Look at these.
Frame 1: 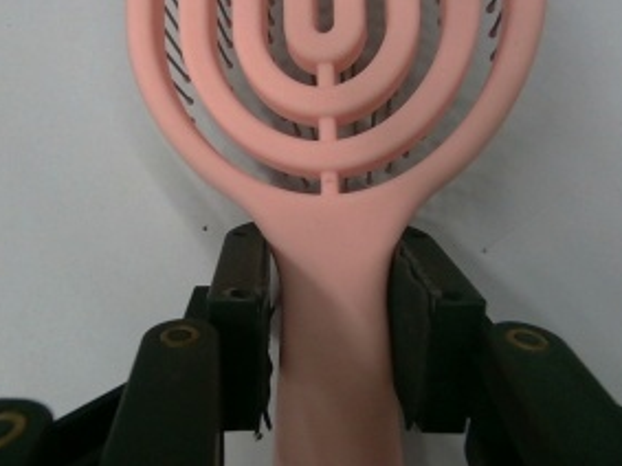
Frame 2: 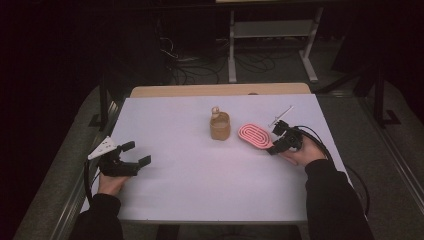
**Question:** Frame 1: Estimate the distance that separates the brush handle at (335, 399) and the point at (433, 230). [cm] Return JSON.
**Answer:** {"value_cm": 4.9}

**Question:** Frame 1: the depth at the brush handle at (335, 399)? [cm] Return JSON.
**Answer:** {"value_cm": 8.1}

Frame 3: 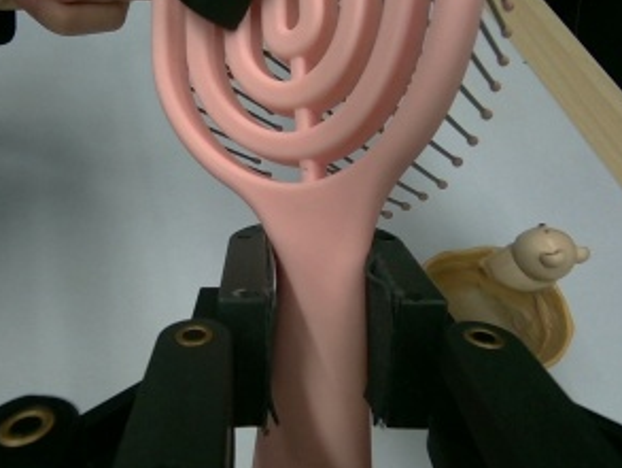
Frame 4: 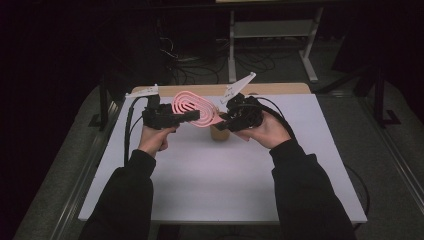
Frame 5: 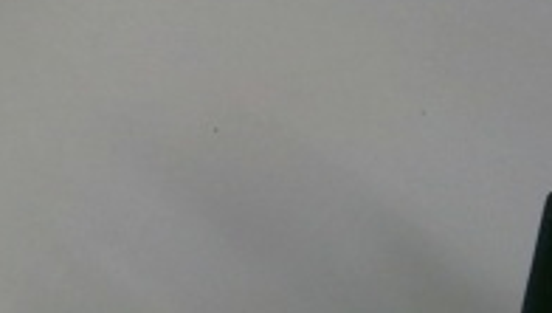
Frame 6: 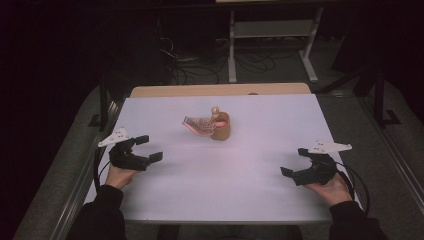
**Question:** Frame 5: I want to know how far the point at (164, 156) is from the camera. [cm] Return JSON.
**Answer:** {"value_cm": 18.6}

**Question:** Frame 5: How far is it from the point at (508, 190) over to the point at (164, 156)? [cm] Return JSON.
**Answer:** {"value_cm": 9.7}

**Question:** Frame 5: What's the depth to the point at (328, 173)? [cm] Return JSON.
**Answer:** {"value_cm": 18.3}

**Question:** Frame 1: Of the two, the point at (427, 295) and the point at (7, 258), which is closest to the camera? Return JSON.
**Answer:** {"value": "point at (427, 295)"}

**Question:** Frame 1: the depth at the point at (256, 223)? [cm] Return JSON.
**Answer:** {"value_cm": 8.5}

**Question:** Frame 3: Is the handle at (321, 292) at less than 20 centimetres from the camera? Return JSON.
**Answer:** {"value": true}

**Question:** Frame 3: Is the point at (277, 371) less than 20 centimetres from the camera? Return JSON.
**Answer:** {"value": true}

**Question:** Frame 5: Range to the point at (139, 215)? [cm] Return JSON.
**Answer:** {"value_cm": 17.3}

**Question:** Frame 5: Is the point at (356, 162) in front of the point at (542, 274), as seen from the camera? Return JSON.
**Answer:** {"value": false}

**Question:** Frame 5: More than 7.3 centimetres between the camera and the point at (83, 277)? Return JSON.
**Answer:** {"value": true}

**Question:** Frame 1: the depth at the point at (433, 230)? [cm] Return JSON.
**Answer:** {"value_cm": 11.3}

